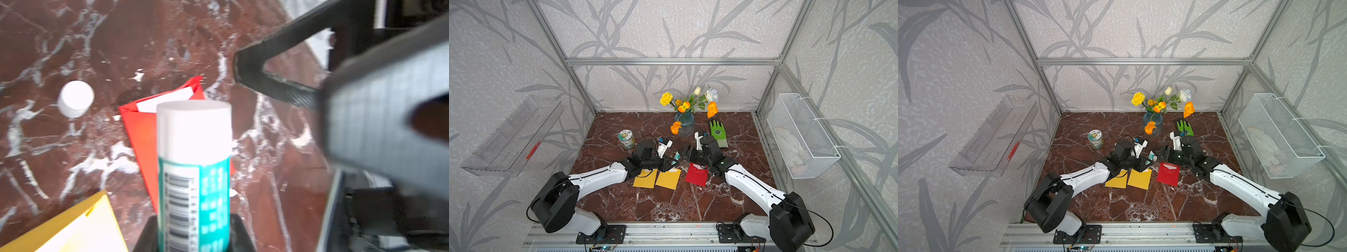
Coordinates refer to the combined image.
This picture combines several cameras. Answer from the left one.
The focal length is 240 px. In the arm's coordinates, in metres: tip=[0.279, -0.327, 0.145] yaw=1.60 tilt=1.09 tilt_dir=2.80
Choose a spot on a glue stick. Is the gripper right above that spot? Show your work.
Glue stick: pixel (193, 175)
Spot straight below the gripper: (195, 227)
Gap right in the picture: about -0.023 m
Gap up in the picture: about 0.011 m
Picture right, in the arm's axes = (cos(yaw), sin(yaw)) = (cos(1.60), sin(1.60)) = (-0.029, 1.000)
Picture up, in the arm's axes = (-sin(yaw), cos(yaw)) = (-1.000, -0.029)
Move = gap right * picture right + gap up * picture up = -0.023 * (-0.029, 1.000) + 0.011 * (-1.000, -0.029) = (-0.010, -0.023) m
Goal = tip + move = (0.279, -0.327) + (-0.010, -0.023) = (0.269, -0.350) m
Distance to move = sqrt((-0.010)^2 + (-0.023)^2) = 0.025 m
Lined up (within 0.02 m)? 0.025 >= 0.02, so no
